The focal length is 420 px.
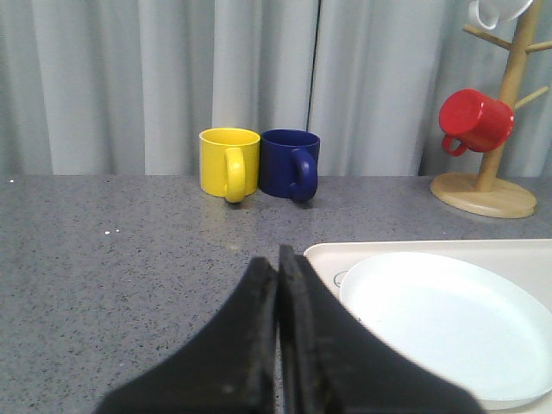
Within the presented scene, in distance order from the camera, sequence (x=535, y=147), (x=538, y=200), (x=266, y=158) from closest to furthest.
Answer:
(x=266, y=158) → (x=538, y=200) → (x=535, y=147)

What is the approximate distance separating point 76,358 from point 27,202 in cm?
32.0

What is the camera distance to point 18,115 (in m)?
0.655

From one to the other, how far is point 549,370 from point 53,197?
23.35 inches

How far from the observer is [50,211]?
54.6 centimetres

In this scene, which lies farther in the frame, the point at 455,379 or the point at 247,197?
the point at 247,197

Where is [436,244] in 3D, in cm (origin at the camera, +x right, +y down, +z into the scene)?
(18.8, 6.7, 50.0)

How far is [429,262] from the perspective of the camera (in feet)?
1.455

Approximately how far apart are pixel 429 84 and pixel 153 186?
0.454m

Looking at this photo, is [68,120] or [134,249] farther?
[68,120]

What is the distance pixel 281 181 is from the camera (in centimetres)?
61.2

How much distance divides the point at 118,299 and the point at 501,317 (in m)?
0.352

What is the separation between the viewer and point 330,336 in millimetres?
76

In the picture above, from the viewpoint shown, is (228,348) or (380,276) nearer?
(228,348)

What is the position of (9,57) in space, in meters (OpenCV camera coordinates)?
(-0.389, -0.190, 0.621)

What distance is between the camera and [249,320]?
0.083 metres

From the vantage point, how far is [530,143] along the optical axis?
74.2 centimetres

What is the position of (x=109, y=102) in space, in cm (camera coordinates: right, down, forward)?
(-25.8, -13.3, 65.9)

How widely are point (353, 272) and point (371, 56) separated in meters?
0.382

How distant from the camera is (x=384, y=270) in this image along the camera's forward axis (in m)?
0.435

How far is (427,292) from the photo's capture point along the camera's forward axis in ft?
1.389

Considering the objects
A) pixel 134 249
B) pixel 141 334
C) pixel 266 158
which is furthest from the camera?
pixel 266 158

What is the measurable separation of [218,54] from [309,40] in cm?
13.5
